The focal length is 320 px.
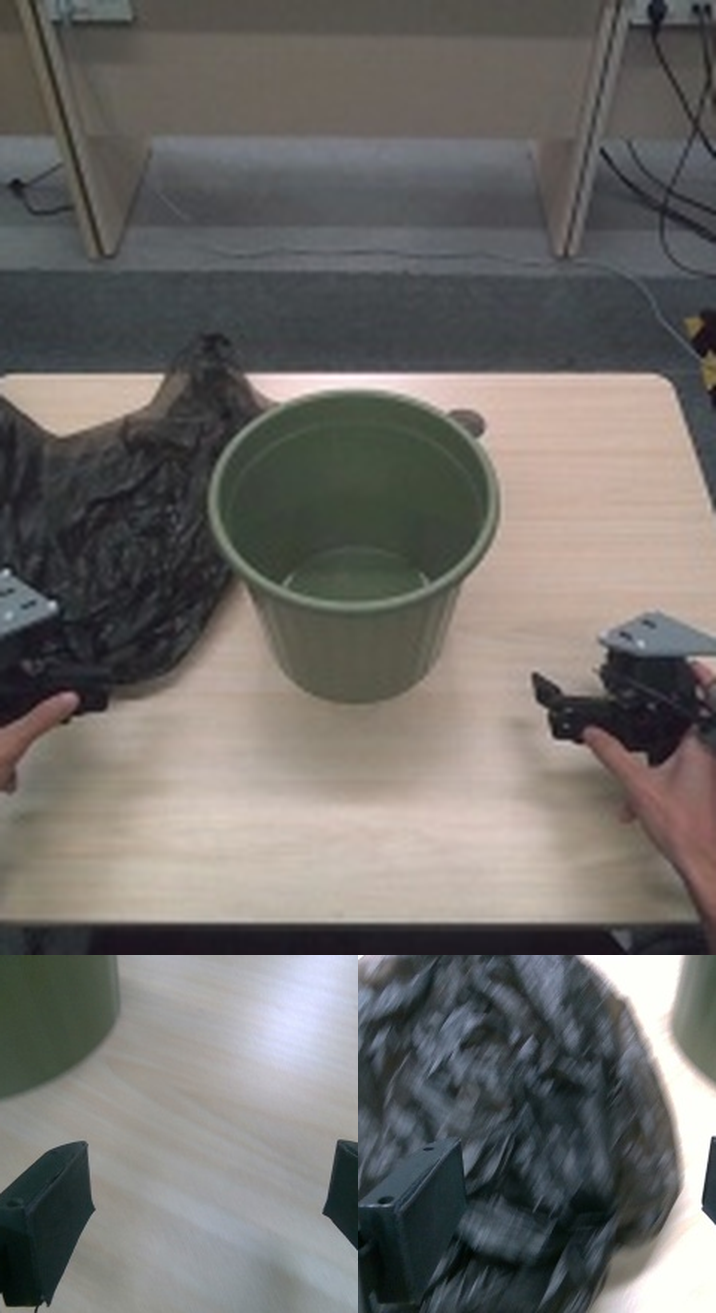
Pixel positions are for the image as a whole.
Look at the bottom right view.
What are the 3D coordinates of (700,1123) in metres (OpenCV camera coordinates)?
(0.100, -0.007, 0.191)

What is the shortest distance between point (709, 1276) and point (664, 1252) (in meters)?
0.02

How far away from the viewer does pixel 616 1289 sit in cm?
14.2

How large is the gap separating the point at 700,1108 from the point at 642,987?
0.14 m

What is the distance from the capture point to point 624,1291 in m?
0.14

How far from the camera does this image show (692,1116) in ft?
0.64

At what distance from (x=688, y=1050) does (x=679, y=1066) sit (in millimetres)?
12

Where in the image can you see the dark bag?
(470, 1104)

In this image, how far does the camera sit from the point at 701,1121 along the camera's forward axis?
7.52 inches

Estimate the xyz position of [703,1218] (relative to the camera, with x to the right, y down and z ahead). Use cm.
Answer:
(8.5, 4.3, 15.8)

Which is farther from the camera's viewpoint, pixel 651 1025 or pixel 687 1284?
pixel 651 1025

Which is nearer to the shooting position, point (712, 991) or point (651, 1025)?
point (712, 991)

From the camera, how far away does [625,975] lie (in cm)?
28.6

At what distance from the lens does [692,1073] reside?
21.4 cm

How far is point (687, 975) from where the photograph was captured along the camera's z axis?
0.650ft

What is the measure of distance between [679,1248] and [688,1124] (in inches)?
3.01

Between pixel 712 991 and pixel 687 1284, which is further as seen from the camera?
pixel 712 991

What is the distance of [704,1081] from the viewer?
0.21 meters
